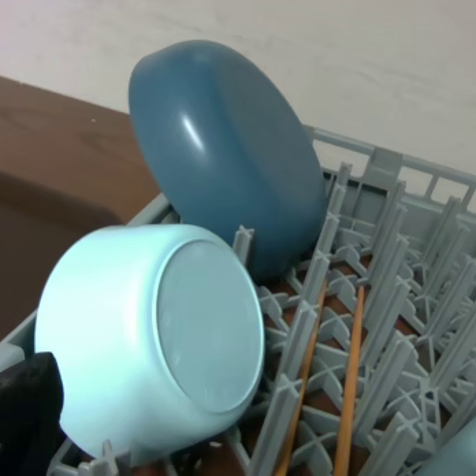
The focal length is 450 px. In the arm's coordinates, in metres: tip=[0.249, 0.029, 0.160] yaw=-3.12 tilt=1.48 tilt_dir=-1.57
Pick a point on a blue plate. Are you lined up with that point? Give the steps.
Blue plate: at (225, 145)
Going straight down, the gripper lands: below the image
Gap right in the image ≈ -0.041 m
Gap up in the image ≈ 0.208 m
Image right, in the arm's axes = (cos(yaw), sin(yaw)) = (cos(-3.12), sin(-3.12)) = (-1.000, -0.022)
Image up, in the arm's axes = (-sin(yaw), cos(yaw)) = (0.022, -1.000)
Move = gap right * image right + gap up * image up = -0.041 * (-1.000, -0.022) + 0.208 * (0.022, -1.000) = (0.046, -0.207) m
New position = tip + move = (0.249, 0.029) + (0.046, -0.207) = (0.295, -0.178) m
Distance to move = sqrt(0.046^2 + (-0.207)^2) = 0.212 m
Lined up (within 0.02 m)? 0.212 >= 0.02, so no
